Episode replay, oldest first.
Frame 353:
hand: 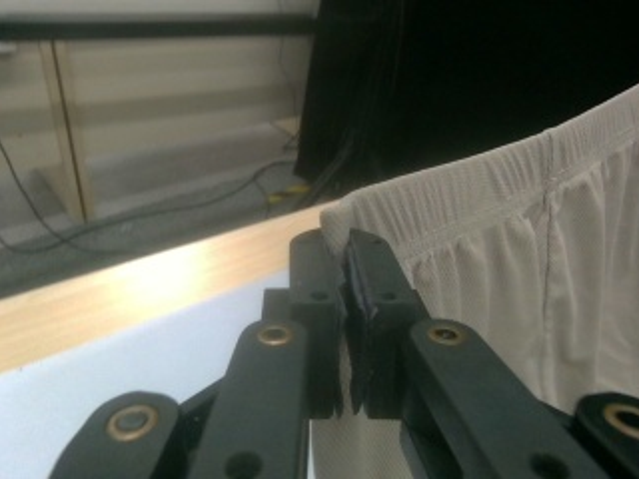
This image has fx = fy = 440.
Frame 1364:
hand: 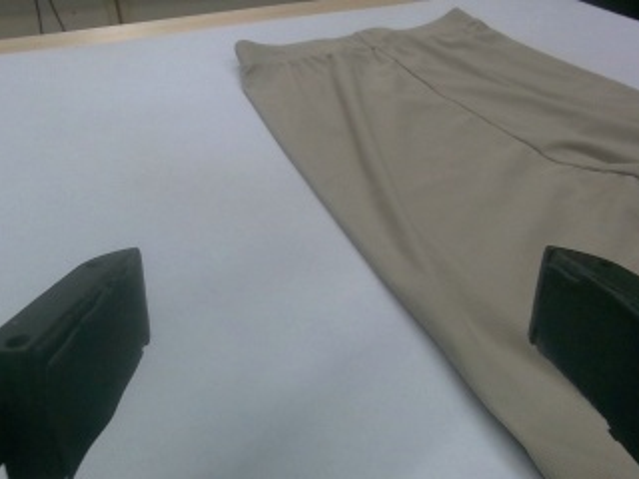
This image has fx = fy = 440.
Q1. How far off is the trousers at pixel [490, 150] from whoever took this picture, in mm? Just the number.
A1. 296

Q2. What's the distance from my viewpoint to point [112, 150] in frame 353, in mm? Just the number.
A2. 1412

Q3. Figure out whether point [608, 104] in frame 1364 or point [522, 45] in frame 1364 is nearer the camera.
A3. point [608, 104] in frame 1364

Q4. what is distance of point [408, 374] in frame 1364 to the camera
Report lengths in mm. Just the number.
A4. 173

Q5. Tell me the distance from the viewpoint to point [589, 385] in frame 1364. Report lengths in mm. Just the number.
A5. 82

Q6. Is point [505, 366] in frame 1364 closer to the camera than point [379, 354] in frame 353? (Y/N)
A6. N.

